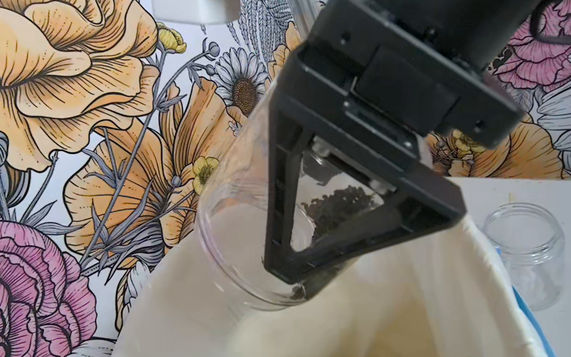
In this picture, how far from the camera is the spot at pixel (105, 19)? Answer in cm. Answer: approx. 42.9 cm
distance camera the spot at pixel (43, 333)
Answer in cm. Answer: approx. 37.9 cm
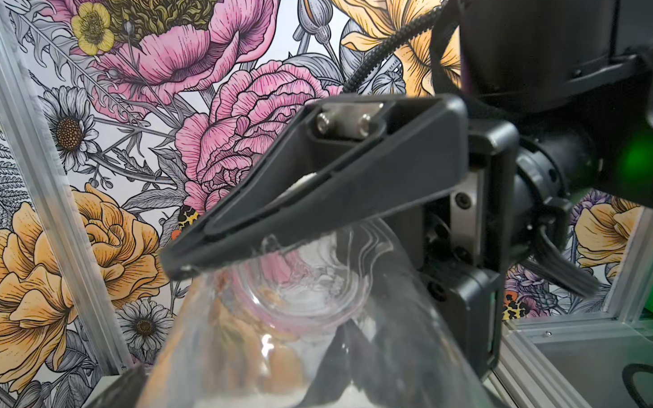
In this picture, how far from the camera is the spot at pixel (574, 381)? Answer in cm. Answer: approx. 53.2 cm
distance camera the spot at pixel (32, 175)
Answer in cm. Answer: approx. 42.4 cm
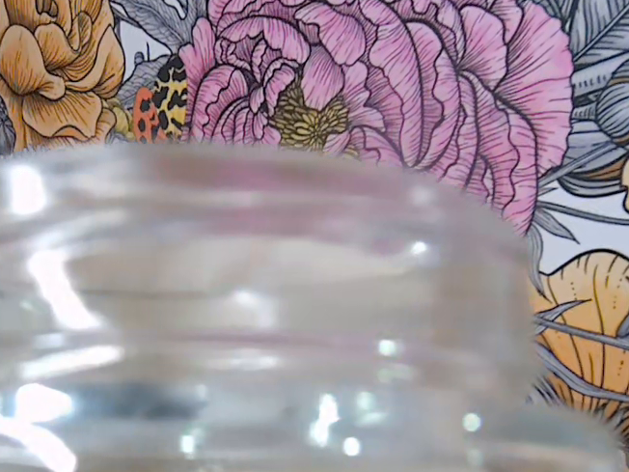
In this picture, how far from the camera is the spot at pixel (628, 62)? Answer in cm. Answer: approx. 47.2 cm
distance camera the spot at pixel (105, 132)
Answer in cm. Answer: approx. 68.9 cm
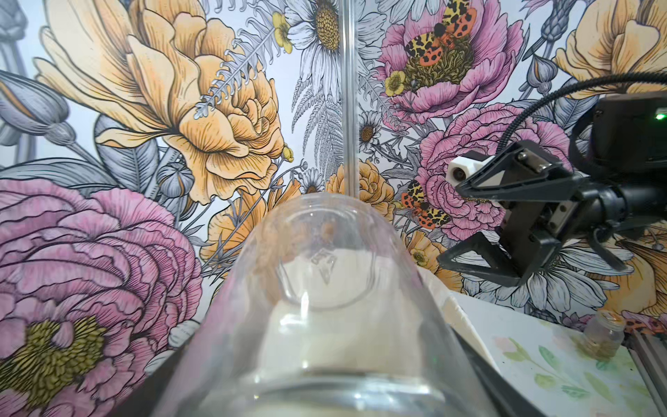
In this picture, how far from the camera is the spot at pixel (88, 223)? Answer in cm. Answer: approx. 27.1 cm
distance camera the spot at pixel (593, 173)
Answer in cm. Answer: approx. 23.6 cm
